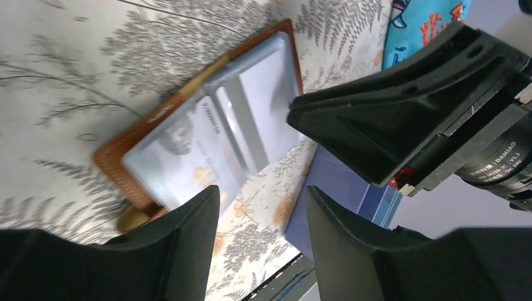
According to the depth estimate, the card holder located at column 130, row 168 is 14.1 cm from the camera.
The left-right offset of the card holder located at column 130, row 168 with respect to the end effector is 7.0 cm left.
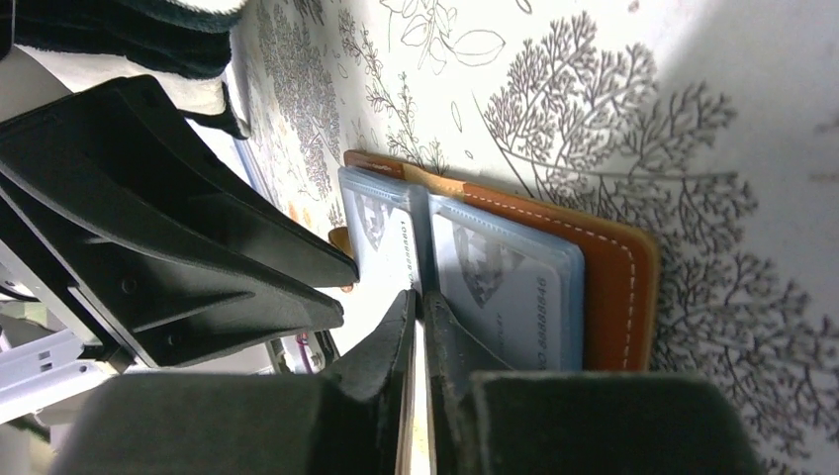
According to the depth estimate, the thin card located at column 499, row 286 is 10.8 cm from the camera.
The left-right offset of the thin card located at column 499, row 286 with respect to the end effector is 2.0 cm right.
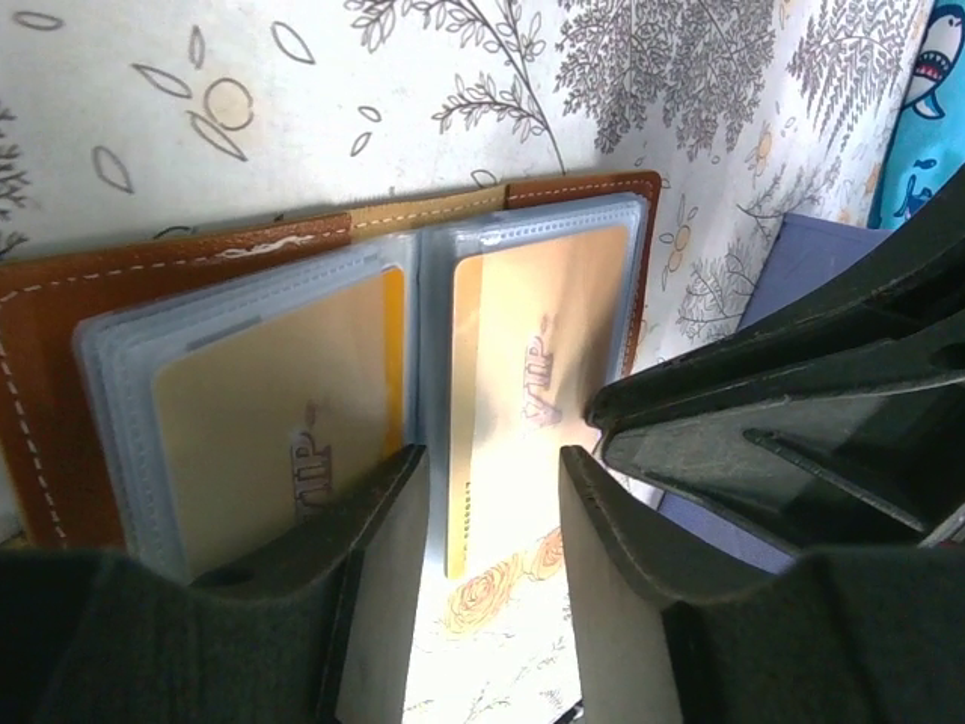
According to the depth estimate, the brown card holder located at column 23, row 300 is 8.1 cm from the camera.
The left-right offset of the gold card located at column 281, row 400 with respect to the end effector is 3.6 cm left.
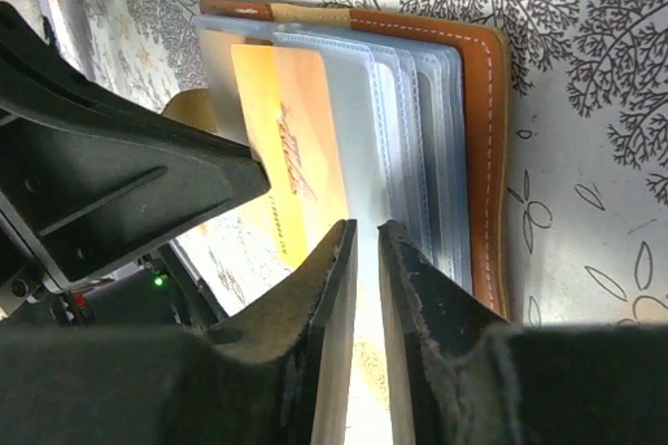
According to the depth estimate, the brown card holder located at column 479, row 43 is 12.1 cm from the camera.
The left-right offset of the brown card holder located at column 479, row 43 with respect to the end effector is 2.4 cm right.
